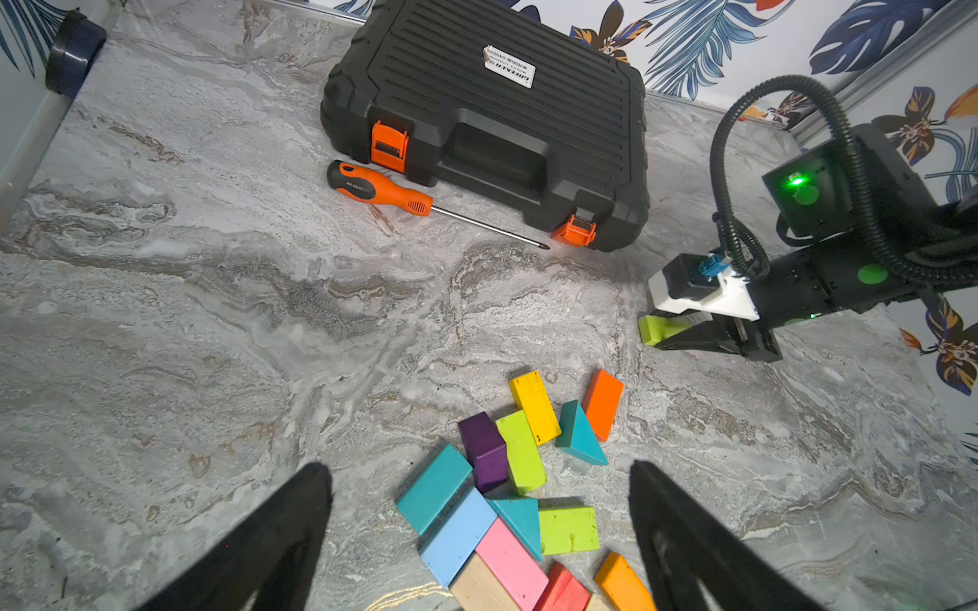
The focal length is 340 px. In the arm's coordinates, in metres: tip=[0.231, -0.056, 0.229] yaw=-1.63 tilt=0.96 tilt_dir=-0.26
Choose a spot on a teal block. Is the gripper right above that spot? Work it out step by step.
Teal block: pixel (433, 491)
Going straight down, the gripper lands at: (406, 474)
Offset right in the picture ≈ 0.021 m
Offset up in the picture ≈ -0.011 m
Picture right, in the arm's axes = (cos(yaw), sin(yaw)) = (cos(-1.63), sin(-1.63)) = (-0.059, -0.998)
Picture up, in the arm's axes = (-sin(yaw), cos(yaw)) = (0.998, -0.059)
Move = offset right × picture right + offset up × picture up = 0.021 × (-0.059, -0.998) + (-0.011) × (0.998, -0.059) = (-0.012, -0.020) m
New position = tip + move = (0.231, -0.056) + (-0.012, -0.020) = (0.219, -0.076) m
Length of the move = √((-0.012)² + (-0.020)²) = 0.023 m
Lined up (within 0.02 m)? 0.023 ≥ 0.02, so no
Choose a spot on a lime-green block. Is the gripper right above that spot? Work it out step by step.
Lime-green block: pixel (568, 525)
Going straight down, the gripper lands at: (406, 474)
Offset right in the picture ≈ 0.140 m
Offset up in the picture ≈ -0.037 m
Picture right, in the arm's axes = (cos(yaw), sin(yaw)) = (cos(-1.63), sin(-1.63)) = (-0.059, -0.998)
Picture up, in the arm's axes = (-sin(yaw), cos(yaw)) = (0.998, -0.059)
Move = offset right × picture right + offset up × picture up = 0.140 × (-0.059, -0.998) + (-0.037) × (0.998, -0.059) = (-0.045, -0.138) m
New position = tip + move = (0.231, -0.056) + (-0.045, -0.138) = (0.186, -0.194) m
Length of the move = √((-0.045)² + (-0.138)²) = 0.145 m
Lined up (within 0.02 m)? 0.145 ≥ 0.02, so no
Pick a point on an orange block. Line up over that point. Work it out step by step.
Orange block: pixel (606, 389)
Going straight down, the gripper lands at: (406, 474)
Offset right in the picture ≈ 0.195 m
Offset up in the picture ≈ 0.074 m
Picture right, in the arm's axes = (cos(yaw), sin(yaw)) = (cos(-1.63), sin(-1.63)) = (-0.059, -0.998)
Picture up, in the arm's axes = (-sin(yaw), cos(yaw)) = (0.998, -0.059)
Move = offset right × picture right + offset up × picture up = 0.195 × (-0.059, -0.998) + 0.074 × (0.998, -0.059) = (0.062, -0.199) m
New position = tip + move = (0.231, -0.056) + (0.062, -0.199) = (0.293, -0.255) m
Length of the move = √(0.062² + (-0.199)²) = 0.208 m
Already lined up (within 0.02 m)? 0.208 ≥ 0.02, so no
